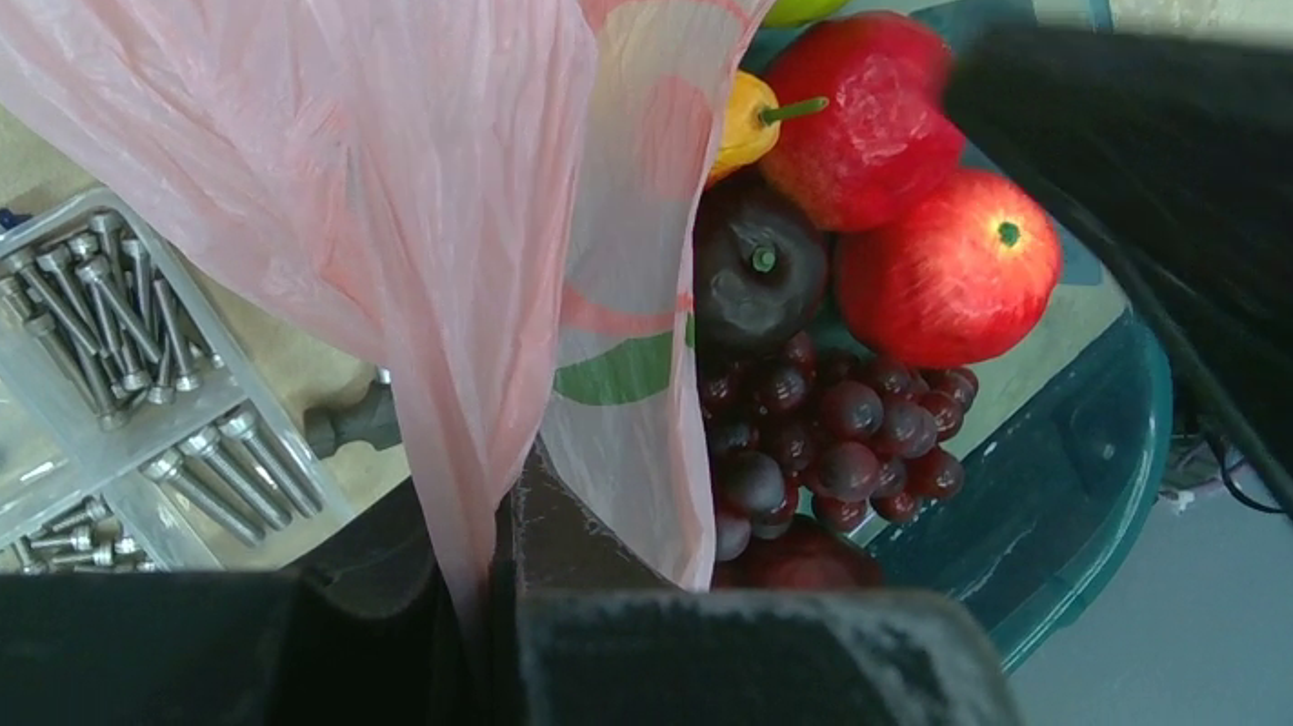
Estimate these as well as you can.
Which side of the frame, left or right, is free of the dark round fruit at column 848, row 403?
left
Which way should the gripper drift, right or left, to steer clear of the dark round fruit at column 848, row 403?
left
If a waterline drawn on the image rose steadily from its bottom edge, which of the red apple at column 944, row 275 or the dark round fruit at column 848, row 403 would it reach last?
the red apple
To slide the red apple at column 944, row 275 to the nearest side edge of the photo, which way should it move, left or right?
right
